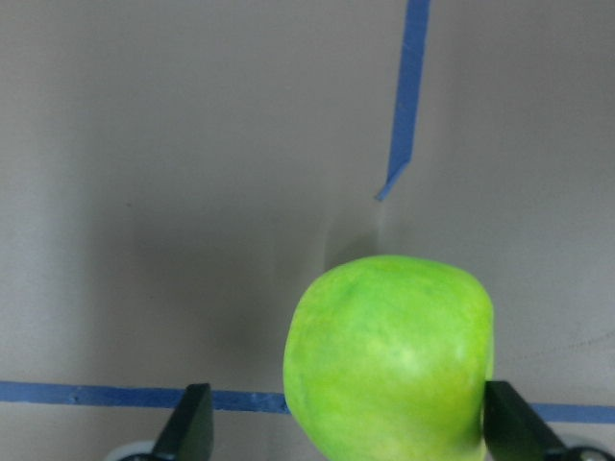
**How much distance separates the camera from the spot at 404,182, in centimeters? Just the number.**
19.8

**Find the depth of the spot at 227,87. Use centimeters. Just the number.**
18.6

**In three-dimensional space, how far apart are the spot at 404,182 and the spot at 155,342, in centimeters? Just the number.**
13.4

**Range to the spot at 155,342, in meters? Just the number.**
0.204

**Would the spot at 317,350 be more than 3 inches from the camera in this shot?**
Yes.

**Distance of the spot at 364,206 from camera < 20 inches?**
Yes.

